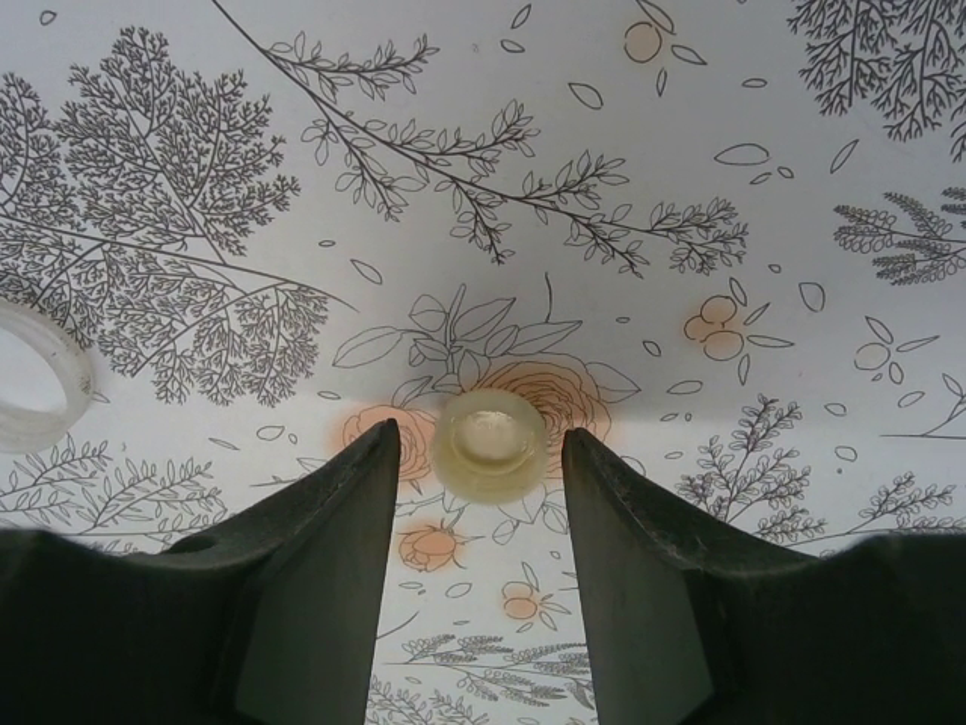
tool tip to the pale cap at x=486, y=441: 0.7 centimetres
